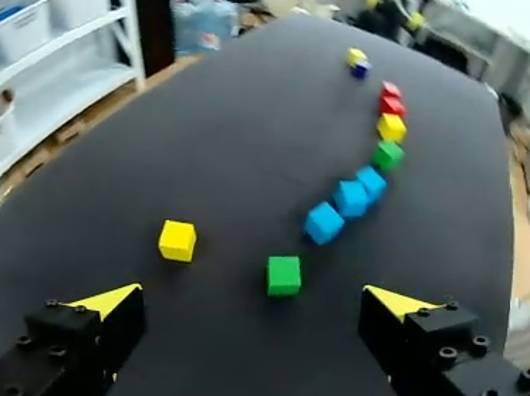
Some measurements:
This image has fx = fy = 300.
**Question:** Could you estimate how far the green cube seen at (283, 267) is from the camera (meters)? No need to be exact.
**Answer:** 0.28 meters

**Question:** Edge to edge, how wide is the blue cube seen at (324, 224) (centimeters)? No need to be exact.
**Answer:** 4 centimeters

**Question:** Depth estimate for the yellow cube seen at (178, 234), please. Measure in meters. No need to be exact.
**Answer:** 0.30 meters

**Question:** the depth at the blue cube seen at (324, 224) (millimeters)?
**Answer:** 313 millimeters

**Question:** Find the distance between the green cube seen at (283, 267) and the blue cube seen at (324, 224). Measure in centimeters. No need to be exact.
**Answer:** 7 centimeters

